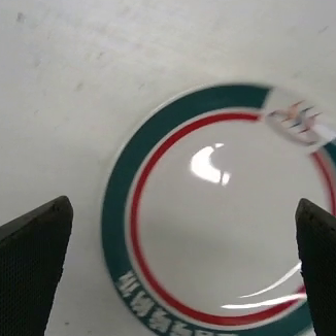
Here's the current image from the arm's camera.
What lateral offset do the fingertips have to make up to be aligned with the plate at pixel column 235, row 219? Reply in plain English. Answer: The off-center distance of the plate at pixel column 235, row 219 from the gripper centerline is 1.3 inches right.
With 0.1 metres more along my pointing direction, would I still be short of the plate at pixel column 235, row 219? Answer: nope
